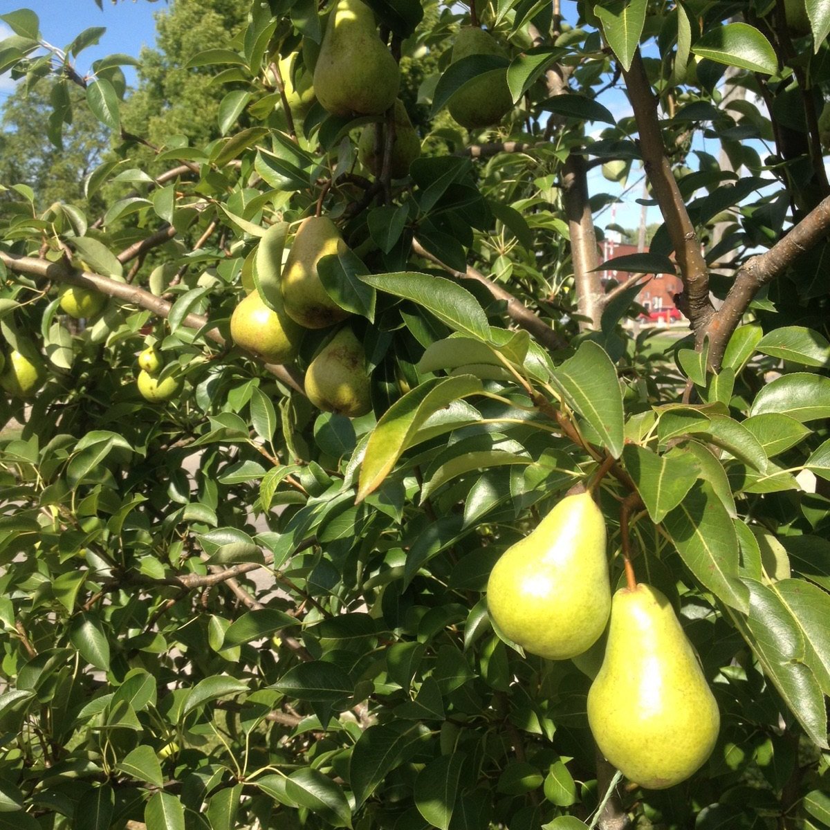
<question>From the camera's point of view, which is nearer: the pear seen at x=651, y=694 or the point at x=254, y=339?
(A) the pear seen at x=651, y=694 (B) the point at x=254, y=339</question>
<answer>(A) the pear seen at x=651, y=694</answer>
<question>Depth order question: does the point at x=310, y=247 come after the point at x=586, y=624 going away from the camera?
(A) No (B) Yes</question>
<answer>(B) Yes</answer>
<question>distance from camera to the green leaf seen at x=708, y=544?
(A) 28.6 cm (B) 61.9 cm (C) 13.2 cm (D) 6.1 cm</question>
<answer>(B) 61.9 cm</answer>
